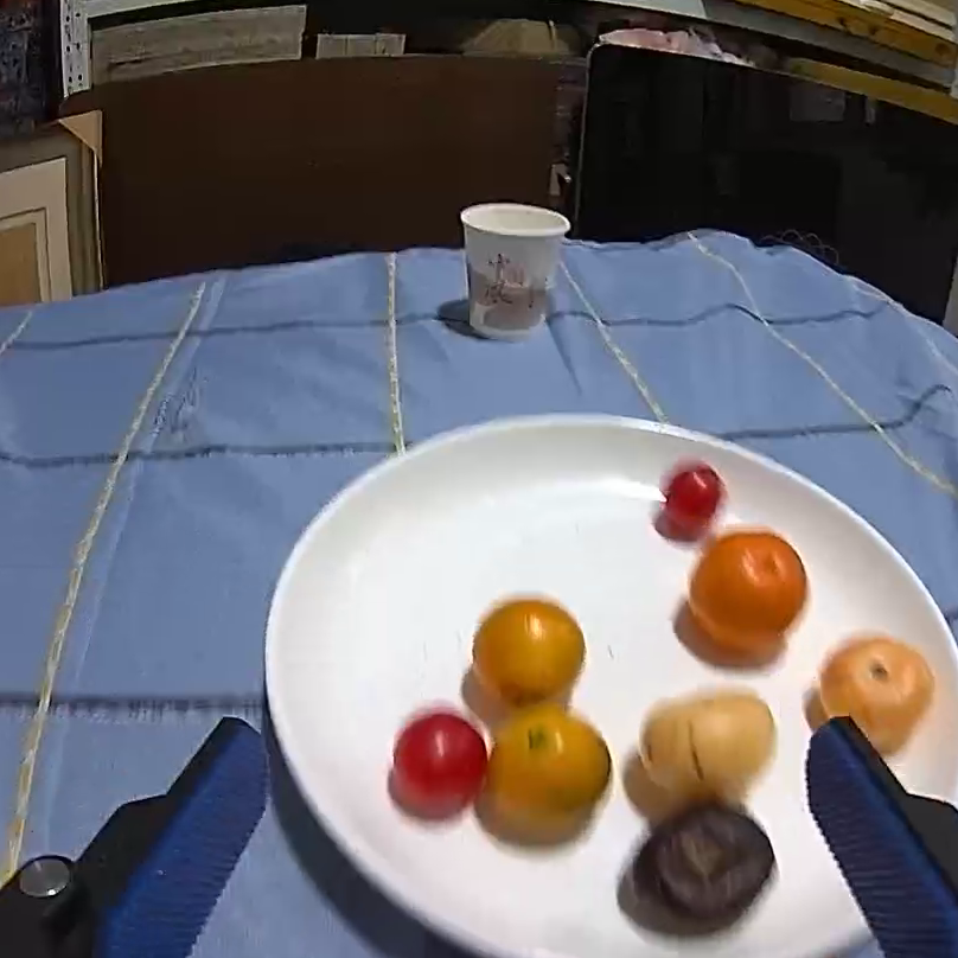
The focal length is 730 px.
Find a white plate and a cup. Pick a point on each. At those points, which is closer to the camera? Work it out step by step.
White plate: at (358, 581), depth ≈ 26.9 cm
Cup: at (510, 272), depth ≈ 45.7 cm
Compare the depths: 26.9 < 45.7
Answer: white plate
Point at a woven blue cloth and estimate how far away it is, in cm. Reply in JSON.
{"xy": [95, 581], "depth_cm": 28.2}
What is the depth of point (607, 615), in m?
0.289
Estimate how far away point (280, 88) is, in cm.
102.3
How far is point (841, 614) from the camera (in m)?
0.291
